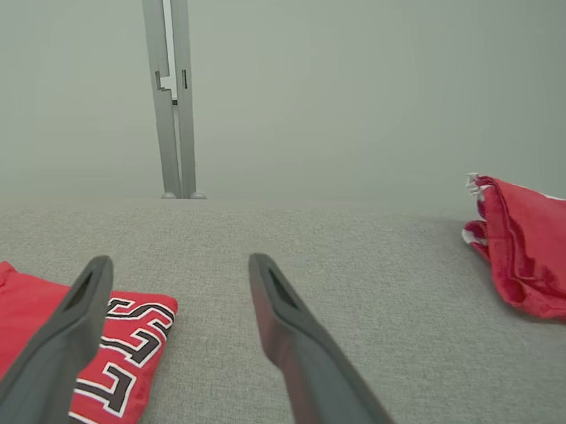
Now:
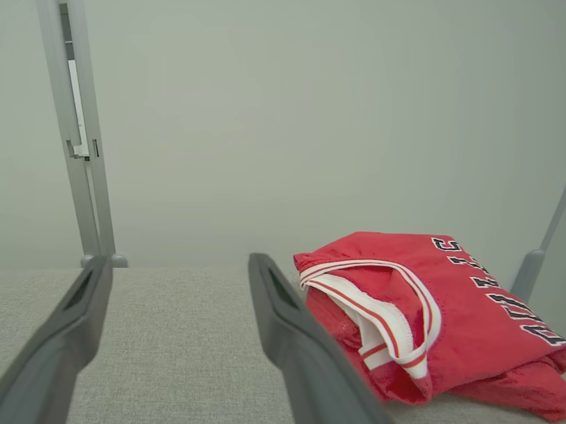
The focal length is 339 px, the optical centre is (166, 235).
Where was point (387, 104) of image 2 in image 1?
[523, 26]
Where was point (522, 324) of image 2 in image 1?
out of view
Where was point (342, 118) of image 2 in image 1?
[468, 42]
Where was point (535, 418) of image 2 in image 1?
out of view
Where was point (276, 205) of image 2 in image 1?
[376, 143]
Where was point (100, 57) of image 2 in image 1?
out of view
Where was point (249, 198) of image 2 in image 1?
[346, 135]
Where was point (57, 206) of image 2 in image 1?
[142, 142]
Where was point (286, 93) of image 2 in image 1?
[404, 11]
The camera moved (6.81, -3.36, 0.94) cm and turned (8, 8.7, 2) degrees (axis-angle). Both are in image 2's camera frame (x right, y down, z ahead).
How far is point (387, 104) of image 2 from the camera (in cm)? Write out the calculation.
Same point in image 1: (523, 26)
Lens distortion: too large to triangulate
Depth by eye ≈ 62.9 cm
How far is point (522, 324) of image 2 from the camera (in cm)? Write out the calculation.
Same point in image 1: out of view, so can't triangulate
Depth by eye ≈ 26.8 cm
